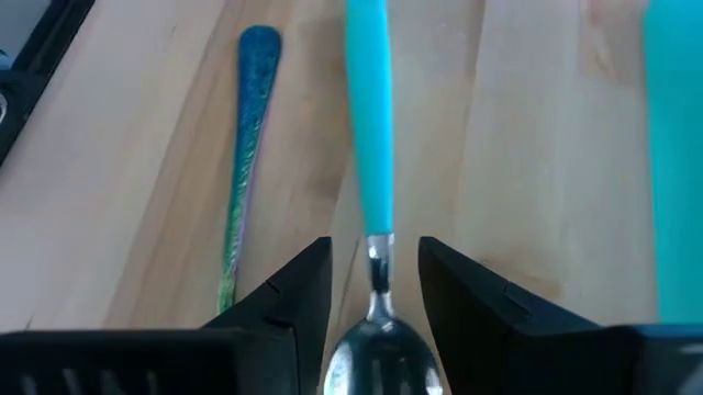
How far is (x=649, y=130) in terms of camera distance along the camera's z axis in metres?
0.142

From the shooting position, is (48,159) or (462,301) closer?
(462,301)

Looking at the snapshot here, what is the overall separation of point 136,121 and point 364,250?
108mm

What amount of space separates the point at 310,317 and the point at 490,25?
0.151 m

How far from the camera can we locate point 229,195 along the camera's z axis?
0.137 m

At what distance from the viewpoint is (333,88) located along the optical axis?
150mm

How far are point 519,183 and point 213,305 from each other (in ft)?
0.398

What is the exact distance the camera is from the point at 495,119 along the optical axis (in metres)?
0.145

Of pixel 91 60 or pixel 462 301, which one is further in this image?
pixel 91 60

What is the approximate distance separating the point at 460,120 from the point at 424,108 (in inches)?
0.61

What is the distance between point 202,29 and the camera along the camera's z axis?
160mm

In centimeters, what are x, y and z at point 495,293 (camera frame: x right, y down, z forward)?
(2.9, 1.9, 7.0)

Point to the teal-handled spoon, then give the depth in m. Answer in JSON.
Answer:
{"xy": [371, 185], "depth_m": 0.124}

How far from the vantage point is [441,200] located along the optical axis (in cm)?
13.5

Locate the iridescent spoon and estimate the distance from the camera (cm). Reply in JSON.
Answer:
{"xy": [244, 166], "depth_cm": 13.9}

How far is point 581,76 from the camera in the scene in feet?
0.493

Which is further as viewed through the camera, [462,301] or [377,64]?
[377,64]

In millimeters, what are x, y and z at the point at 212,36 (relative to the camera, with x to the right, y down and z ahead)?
(-62, -72, 159)

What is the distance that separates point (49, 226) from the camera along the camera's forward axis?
0.134m
